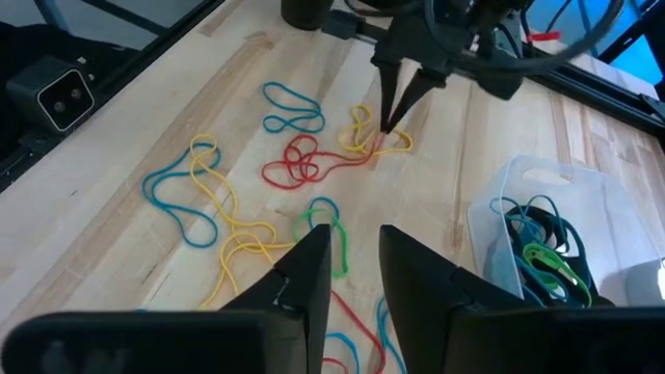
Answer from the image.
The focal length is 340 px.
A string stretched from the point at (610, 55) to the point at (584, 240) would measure 1.310 meters.
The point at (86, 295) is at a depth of 0.240 meters.
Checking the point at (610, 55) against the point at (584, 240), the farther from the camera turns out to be the point at (610, 55).
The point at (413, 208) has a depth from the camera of 0.358 meters.
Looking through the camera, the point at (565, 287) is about 0.314 meters away.
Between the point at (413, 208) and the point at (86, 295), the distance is 0.293 meters.
